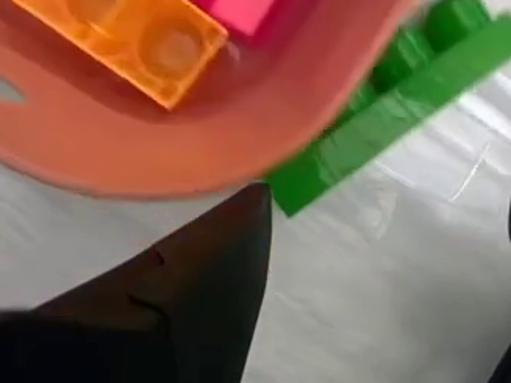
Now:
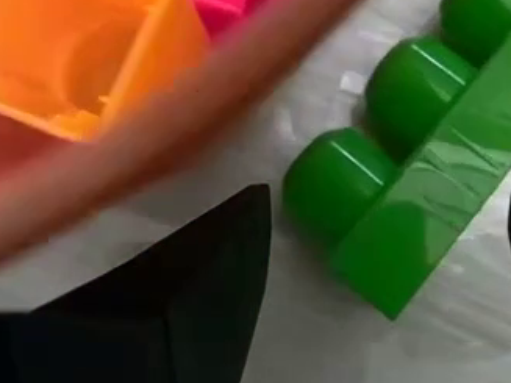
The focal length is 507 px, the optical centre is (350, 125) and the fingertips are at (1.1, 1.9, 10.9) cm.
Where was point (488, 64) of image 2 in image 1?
[385, 94]
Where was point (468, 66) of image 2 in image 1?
[373, 92]
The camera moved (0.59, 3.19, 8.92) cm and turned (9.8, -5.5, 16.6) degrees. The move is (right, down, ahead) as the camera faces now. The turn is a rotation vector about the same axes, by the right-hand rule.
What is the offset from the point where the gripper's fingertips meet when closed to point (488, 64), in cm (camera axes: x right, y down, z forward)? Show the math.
Same point in image 1: (385, 94)
Lens distortion: small
Without the rotation = (385, 94) rotated by (-9.8, 5.5, -16.6) degrees = (436, 164)
Shift in y = 164 − 64 = 100 px
Pixels from centre = 164 − 125 = 39 px
Depth = (focal length × move down − pixels from centre × move ahead) ÷ shift = (507 × 3.19 − 39 × 8.92) ÷ 100 = (1617.33 − 347.88) ÷ 100 = 1269.45 ÷ 100 = 12.7 cm
Right of the camera = (x − centre x) × depth ÷ focal length = (488 − 350) × 12.7 ÷ 507 = 3.5 cm
Down from the camera = (y − centre y) × depth ÷ focal length = (64 − 125) × 12.7 ÷ 507 = -1.5 cm
From the fingertips = (right, down, depth) − fingertips = (3.5, -1.5, 12.7) − (1.1, 1.9, 10.9) = (2.4, -3.4, 1.8) cm
If I closed now, would that point be between the fingertips? no
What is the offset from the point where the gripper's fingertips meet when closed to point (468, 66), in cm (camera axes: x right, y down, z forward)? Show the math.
Same point in image 1: (373, 92)
Lens distortion: small
Without the rotation = (373, 92) rotated by (-9.8, 5.5, -16.6) degrees = (424, 166)
Shift in y = 166 − 66 = 100 px
Pixels from centre = 166 − 125 = 41 px
Depth = (focal length × move down − pixels from centre × move ahead) ÷ shift = (507 × 3.19 − 41 × 8.92) ÷ 100 = (1617.33 − 365.72) ÷ 100 = 1251.61 ÷ 100 = 12.5 cm
Right of the camera = (x − centre x) × depth ÷ focal length = (468 − 350) × 12.5 ÷ 507 = 2.9 cm
Down from the camera = (y − centre y) × depth ÷ focal length = (66 − 125) × 12.5 ÷ 507 = -1.5 cm
From the fingertips = (right, down, depth) − fingertips = (2.9, -1.5, 12.5) − (1.1, 1.9, 10.9) = (1.8, -3.4, 1.6) cm
If I closed now, would that point be between the fingertips? no
